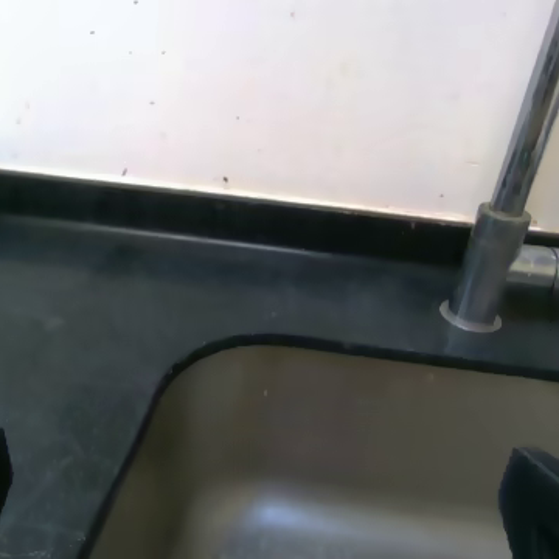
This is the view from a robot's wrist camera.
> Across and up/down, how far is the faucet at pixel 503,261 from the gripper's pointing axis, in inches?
It's 7.1in to the right and 3.4in down.
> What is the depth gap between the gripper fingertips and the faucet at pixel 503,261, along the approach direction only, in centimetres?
Still 27.4cm.
